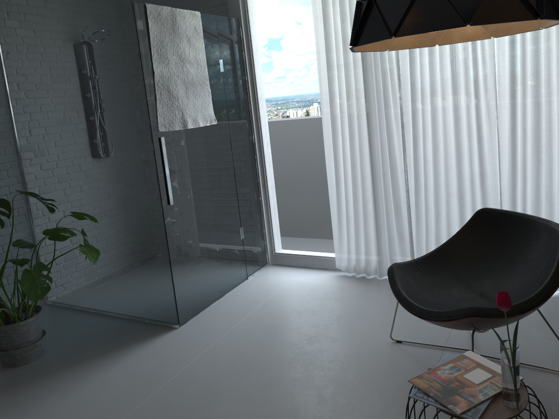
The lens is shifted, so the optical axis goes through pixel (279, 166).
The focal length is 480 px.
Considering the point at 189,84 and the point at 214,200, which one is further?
the point at 214,200

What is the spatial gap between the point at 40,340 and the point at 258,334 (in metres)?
1.35

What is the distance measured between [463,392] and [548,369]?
1.09 meters

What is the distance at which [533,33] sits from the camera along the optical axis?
289 cm

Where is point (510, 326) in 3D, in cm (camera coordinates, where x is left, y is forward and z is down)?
(-133, 278, 92)

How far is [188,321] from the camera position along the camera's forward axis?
3.29 meters

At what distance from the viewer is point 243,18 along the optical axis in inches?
154

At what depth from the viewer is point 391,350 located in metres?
2.67

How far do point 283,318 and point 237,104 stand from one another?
169 centimetres

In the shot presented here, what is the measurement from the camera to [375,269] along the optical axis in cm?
372

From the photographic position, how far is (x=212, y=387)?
2500 millimetres

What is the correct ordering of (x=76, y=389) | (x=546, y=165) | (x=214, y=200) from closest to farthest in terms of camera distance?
(x=76, y=389) < (x=546, y=165) < (x=214, y=200)

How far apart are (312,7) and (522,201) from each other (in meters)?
1.97

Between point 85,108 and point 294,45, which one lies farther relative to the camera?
point 294,45

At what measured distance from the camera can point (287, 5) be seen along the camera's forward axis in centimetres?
378

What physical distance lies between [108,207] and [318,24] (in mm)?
1995

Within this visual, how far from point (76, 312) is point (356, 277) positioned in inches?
84.4

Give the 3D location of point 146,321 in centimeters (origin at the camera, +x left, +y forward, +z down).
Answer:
(92, 335, 108)

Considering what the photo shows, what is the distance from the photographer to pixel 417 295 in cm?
255

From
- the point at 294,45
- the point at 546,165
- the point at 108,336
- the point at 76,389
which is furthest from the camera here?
the point at 294,45

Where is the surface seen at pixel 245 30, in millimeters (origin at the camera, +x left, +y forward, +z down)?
(278, 3936, -1108)

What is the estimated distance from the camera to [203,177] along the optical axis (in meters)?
3.47

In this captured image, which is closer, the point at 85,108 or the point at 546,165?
the point at 546,165
